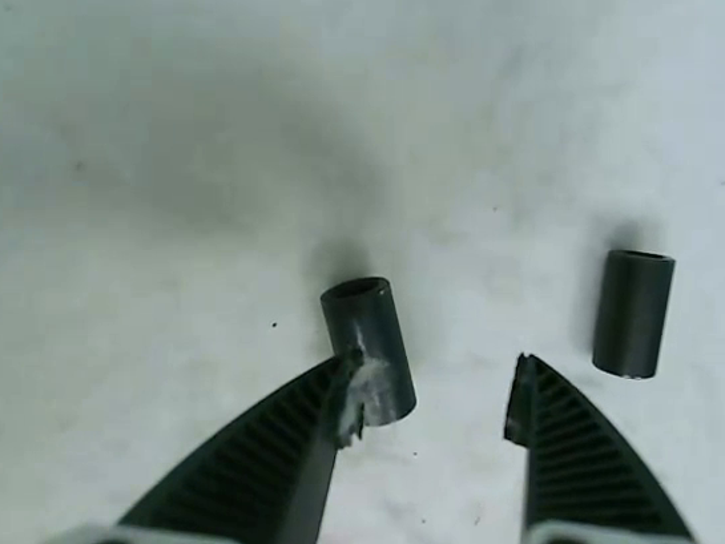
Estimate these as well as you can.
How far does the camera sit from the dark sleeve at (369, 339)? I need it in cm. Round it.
Approximately 15 centimeters.
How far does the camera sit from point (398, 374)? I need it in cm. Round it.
Approximately 15 centimeters.
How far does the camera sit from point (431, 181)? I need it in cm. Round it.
Approximately 16 centimeters.
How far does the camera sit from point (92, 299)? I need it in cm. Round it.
Approximately 15 centimeters.
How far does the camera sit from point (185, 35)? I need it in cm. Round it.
Approximately 14 centimeters.
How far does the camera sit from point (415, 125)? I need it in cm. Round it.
Approximately 16 centimeters.
